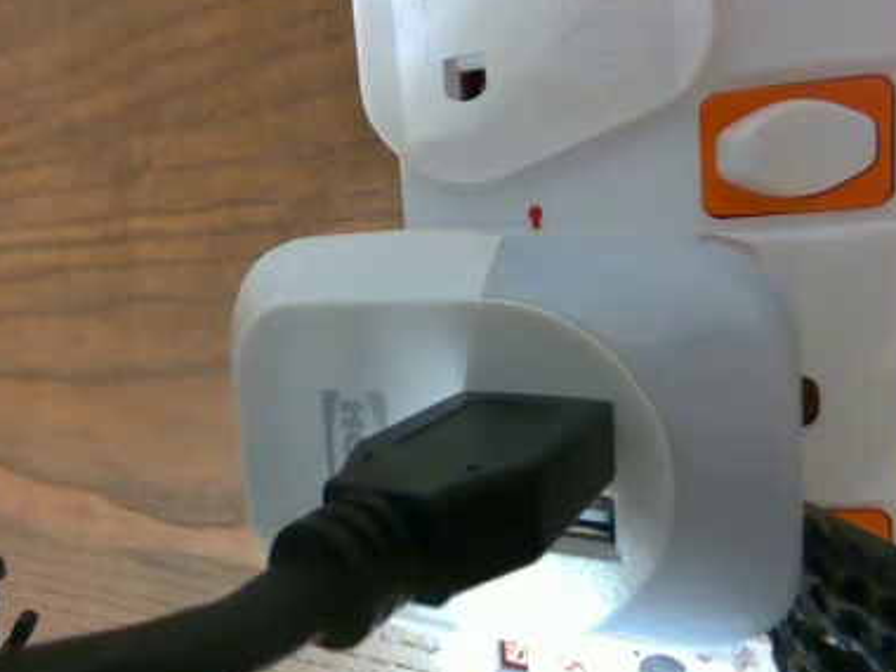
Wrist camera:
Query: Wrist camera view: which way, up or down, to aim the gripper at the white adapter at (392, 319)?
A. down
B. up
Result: B.
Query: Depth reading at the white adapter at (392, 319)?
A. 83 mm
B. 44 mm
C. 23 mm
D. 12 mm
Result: A.
